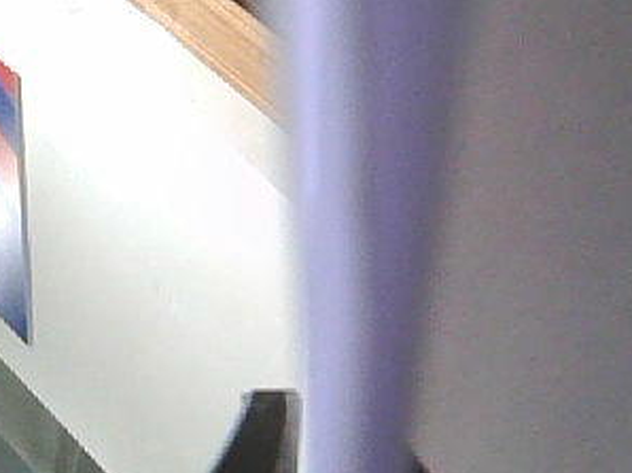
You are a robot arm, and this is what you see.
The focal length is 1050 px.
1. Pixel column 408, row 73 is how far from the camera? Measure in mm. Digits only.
214
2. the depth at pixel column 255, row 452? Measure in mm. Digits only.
98
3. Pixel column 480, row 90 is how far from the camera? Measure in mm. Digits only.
426
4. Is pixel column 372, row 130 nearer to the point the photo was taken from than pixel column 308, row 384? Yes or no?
yes
